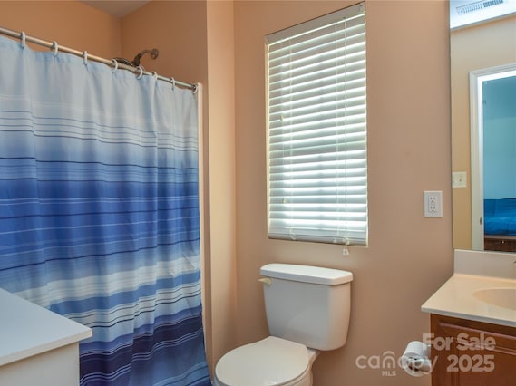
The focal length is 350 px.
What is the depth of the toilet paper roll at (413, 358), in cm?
112.9
